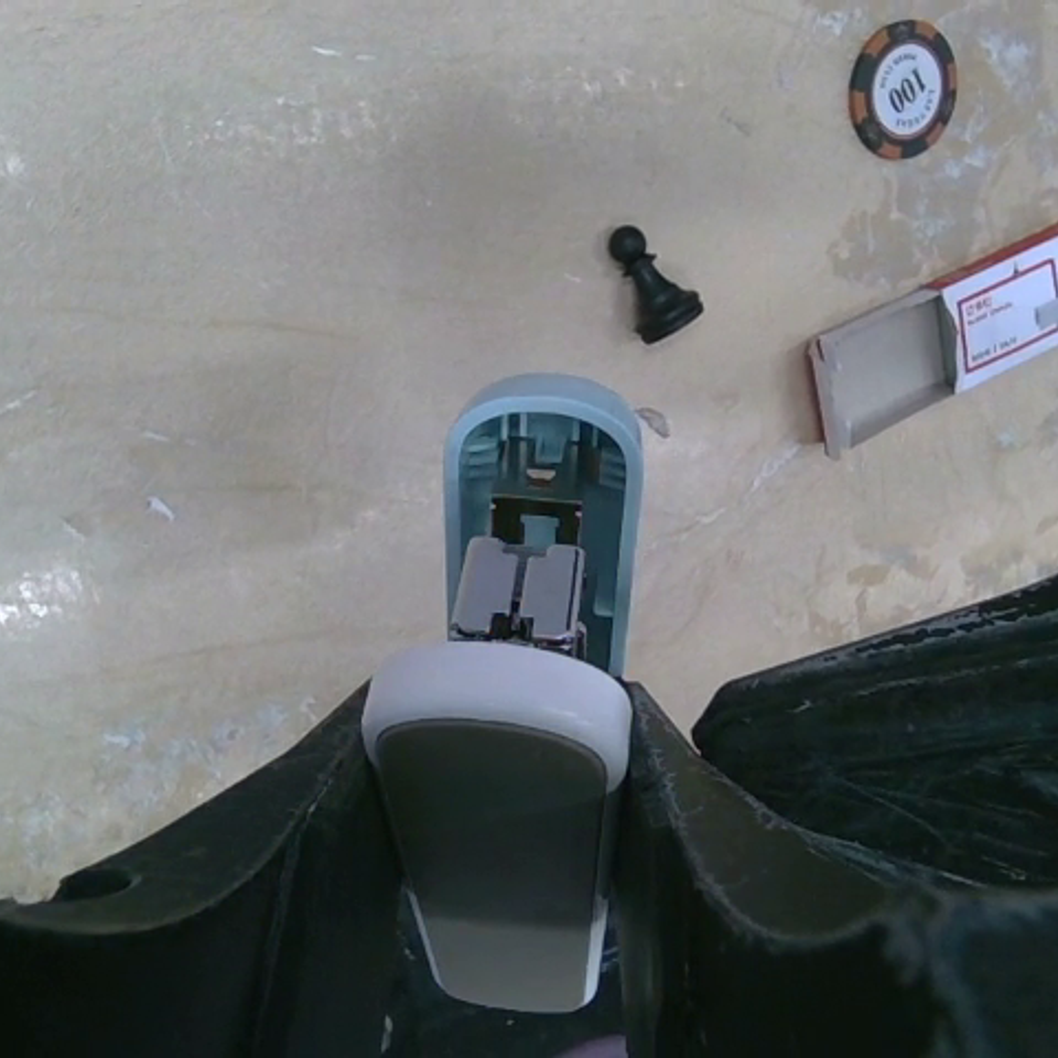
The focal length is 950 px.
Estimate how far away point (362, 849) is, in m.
0.10
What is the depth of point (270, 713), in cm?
28.2
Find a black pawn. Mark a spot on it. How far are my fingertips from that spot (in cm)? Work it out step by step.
Where the fingertips would meet: at (510, 693), depth ≈ 14.8 cm
Black pawn: at (666, 303), depth ≈ 27.2 cm
Ahead = object depth − fingertip depth = 27.2 − 14.8 = 12.4 cm
Right of the fingertips ≈ 3.8 cm
Down from the fingertips ≈ -9.1 cm
Total distance = √(ahead² + right² + down²) = √(12.4² + 3.8² + (-9.1)²) = 15.8 cm
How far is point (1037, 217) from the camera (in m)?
0.33
